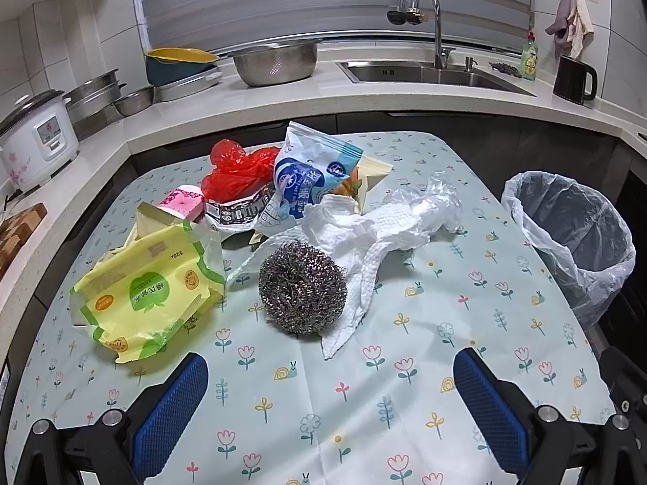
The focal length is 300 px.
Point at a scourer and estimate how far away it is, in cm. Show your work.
Position in the image: (303, 289)
Opposite edges: (270, 255), (333, 323)
Size in pixels = √((333 − 270)² + (323 − 255)²) = 93 px
Physical size ≈ 7.5 cm
Distance from the camera = focal length × physical size / size in pixels = 300 × 7.5 / 93 = 24.2 cm
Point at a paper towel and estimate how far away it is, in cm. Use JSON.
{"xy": [366, 245], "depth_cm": 27.1}
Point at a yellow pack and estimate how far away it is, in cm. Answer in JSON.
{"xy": [146, 294], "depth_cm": 26.2}
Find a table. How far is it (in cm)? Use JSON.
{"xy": [327, 460], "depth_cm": 18.2}
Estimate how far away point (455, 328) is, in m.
0.247
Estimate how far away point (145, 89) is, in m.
0.802
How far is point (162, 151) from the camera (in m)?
0.599
